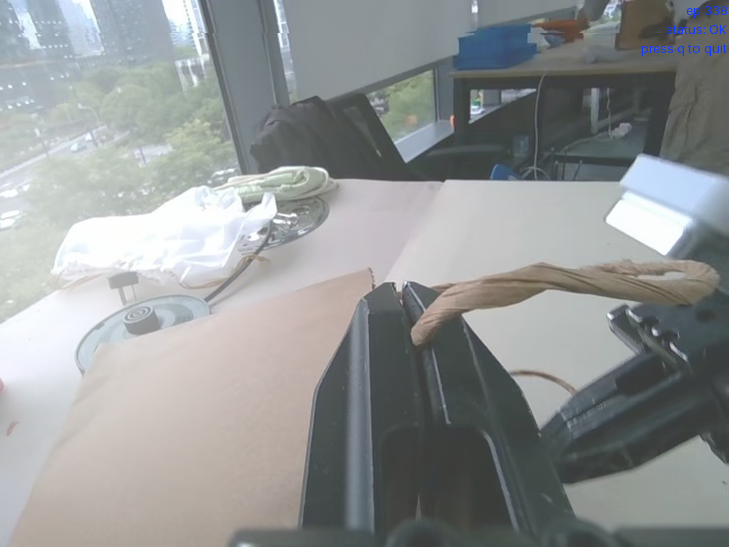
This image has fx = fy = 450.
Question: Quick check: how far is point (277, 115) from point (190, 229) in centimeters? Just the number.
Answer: 40.5

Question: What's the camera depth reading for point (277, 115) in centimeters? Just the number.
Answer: 84.2

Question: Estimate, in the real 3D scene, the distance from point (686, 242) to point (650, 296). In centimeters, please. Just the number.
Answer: 7.9

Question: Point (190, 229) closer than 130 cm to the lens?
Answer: yep

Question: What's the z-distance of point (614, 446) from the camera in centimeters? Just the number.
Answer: 14.8

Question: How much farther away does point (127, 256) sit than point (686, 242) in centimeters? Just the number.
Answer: 37.8

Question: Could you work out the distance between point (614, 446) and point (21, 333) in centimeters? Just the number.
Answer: 55.8

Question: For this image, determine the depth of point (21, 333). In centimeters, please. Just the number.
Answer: 48.0

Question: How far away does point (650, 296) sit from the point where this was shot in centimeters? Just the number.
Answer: 7.5

